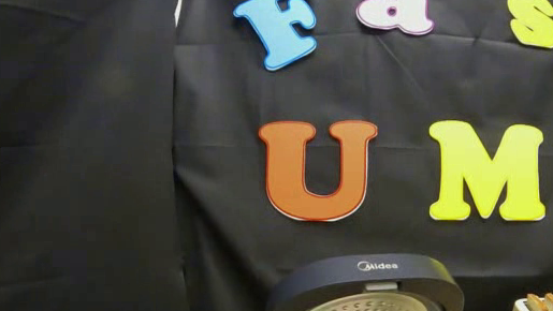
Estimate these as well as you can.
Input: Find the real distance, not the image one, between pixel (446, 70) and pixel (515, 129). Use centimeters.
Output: 25.6
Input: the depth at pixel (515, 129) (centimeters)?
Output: 74.6
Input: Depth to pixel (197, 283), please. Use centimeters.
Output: 91.6
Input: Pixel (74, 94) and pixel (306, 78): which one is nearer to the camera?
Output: pixel (74, 94)
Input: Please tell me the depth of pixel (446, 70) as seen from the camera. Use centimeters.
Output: 80.9
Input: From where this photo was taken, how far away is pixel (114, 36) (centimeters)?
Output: 78.7
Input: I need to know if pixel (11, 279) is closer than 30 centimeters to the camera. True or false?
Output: false
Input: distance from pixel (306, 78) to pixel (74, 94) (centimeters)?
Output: 59.0
